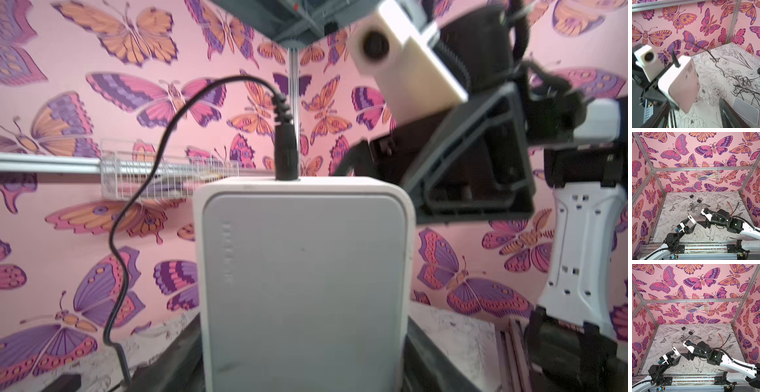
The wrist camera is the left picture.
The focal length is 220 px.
Q1. Between the surface at (300, 58) and the surface at (334, 269), how far is it? No need to be exact.
A1. The estimated distance from the surface at (300, 58) to the surface at (334, 269) is 112 cm.

Q2. Estimate the distance that separates the surface at (439, 99) and the surface at (177, 165). No need to be exact.
A2. The Euclidean distance from the surface at (439, 99) to the surface at (177, 165) measures 64 cm.

Q3. Which of the surface at (177, 165) and the surface at (426, 216) is the camera farther from?
A3. Looking at the surface at (177, 165) and the surface at (426, 216), the one further back is the surface at (177, 165).

Q4. Is the surface at (213, 79) nearer than 100 cm to the camera or not? Write 1 for yes and 0 for no.
A4. 1

Q5. What is the direct line distance between the surface at (213, 79) and the surface at (426, 216)? No need to be exact.
A5. Measured in 3D, the distance from the surface at (213, 79) to the surface at (426, 216) is 83 cm.

